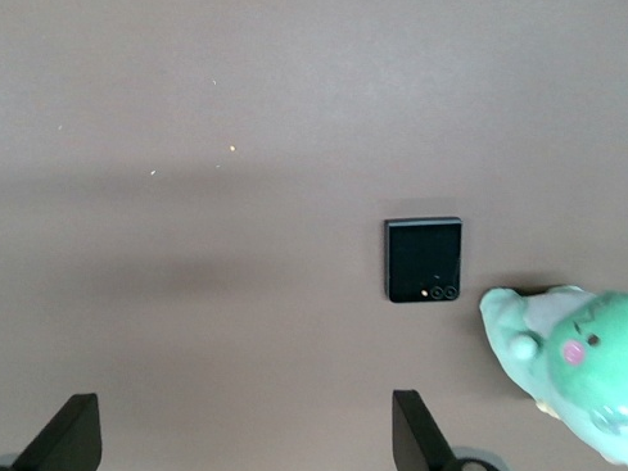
Q: How far would I have to move to get from the phone at (423,259) to pixel (75,4) in a straight line (centimeters)? No need to be exact.
A: 41
Q: Camera distance of the phone at (423,259) (centimeters)? No need to be exact.
A: 50
Q: What depth would a depth sensor at the camera report for pixel (75,4) (centimeters)? No need to be exact.
A: 43
Q: What's the distance from my viewpoint to pixel (626,175) (centimeters)? No need to be exact.
A: 49
Q: From where this photo was taken, how far away is pixel (610,277) (centimeters)? No need to be exact.
A: 52
Q: Quick one: depth of pixel (328,118) (centimeters)? No need to be exact.
A: 47
